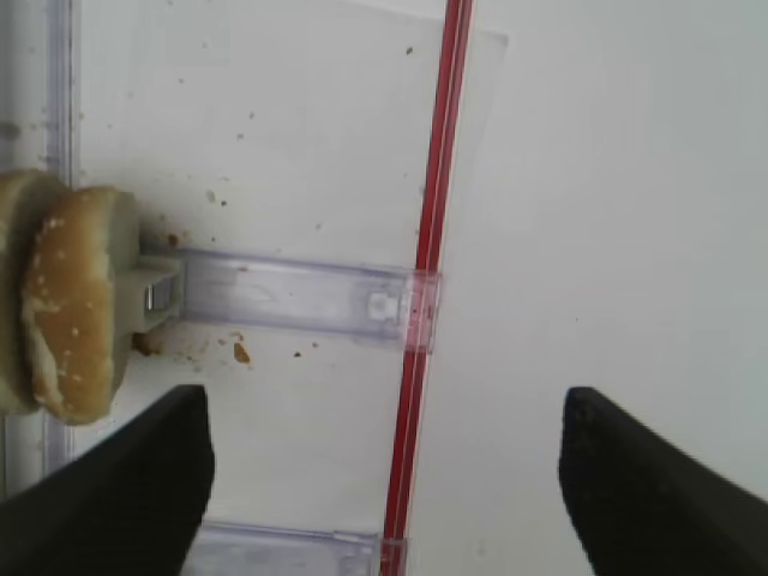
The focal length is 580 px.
[request] Figure out the distance from the fingertips to the sesame bun at (87, 245).
1) 2 inches
2) 5 inches
[reply] 2)
